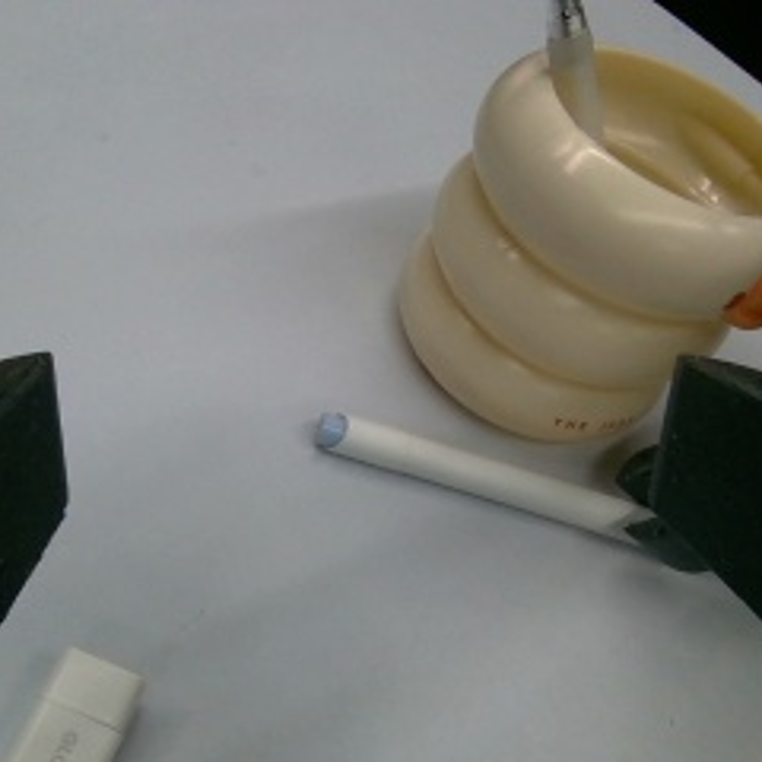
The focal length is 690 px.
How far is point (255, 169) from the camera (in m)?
0.293
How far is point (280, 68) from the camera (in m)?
0.346
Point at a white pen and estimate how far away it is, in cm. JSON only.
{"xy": [363, 439], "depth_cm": 21.2}
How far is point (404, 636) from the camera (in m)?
0.188
